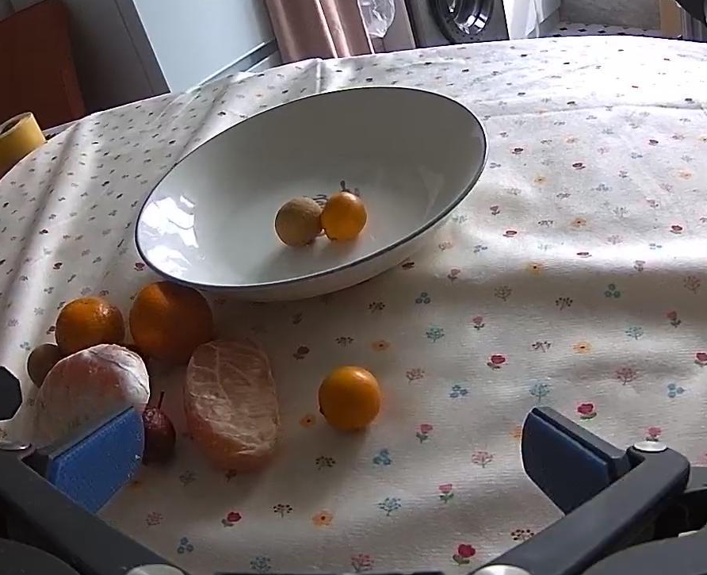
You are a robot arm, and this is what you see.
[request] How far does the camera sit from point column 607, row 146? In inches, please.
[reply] Close to 13.4 in.
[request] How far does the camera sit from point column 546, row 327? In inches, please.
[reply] Close to 9.9 in.
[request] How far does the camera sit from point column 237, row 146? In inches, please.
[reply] Close to 15.8 in.
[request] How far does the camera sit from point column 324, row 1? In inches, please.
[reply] Close to 50.7 in.
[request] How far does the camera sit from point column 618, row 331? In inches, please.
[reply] Close to 9.3 in.
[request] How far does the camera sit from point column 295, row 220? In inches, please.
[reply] Close to 12.7 in.
